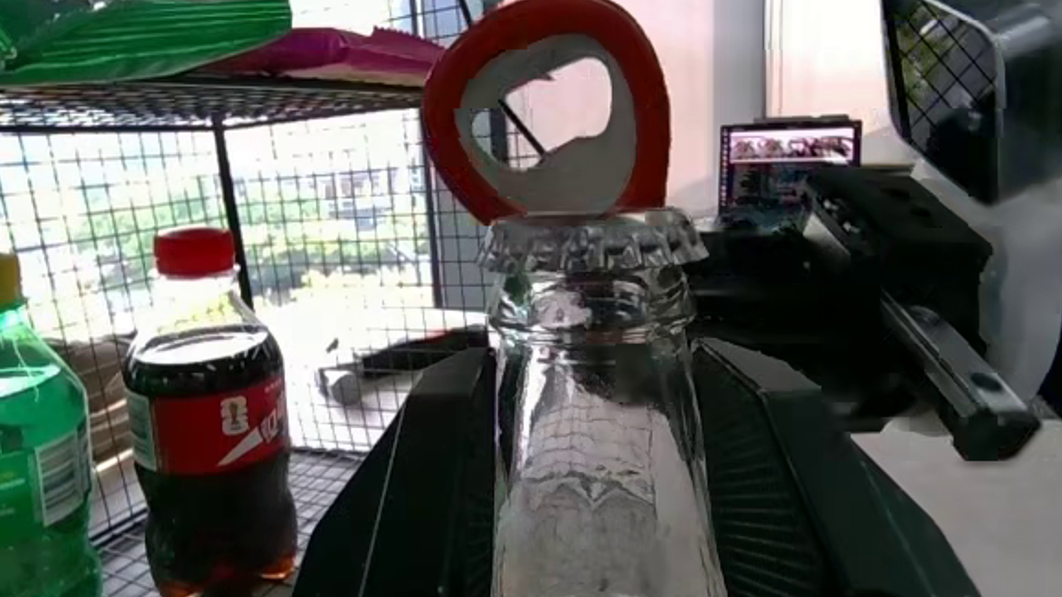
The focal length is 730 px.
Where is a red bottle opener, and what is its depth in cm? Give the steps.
Position in the image: (607, 171)
Endpoints: (423, 117), (666, 94)
Size in the image = √((666 - 423)² + (117 - 94)²) = 244 px
True size ≈ 3.2 cm
Distance = focal length × true size / size in the image = 730 × 3.2 / 244 = 9.6 cm
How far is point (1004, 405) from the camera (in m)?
0.121
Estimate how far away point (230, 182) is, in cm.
48.5
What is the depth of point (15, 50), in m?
0.136
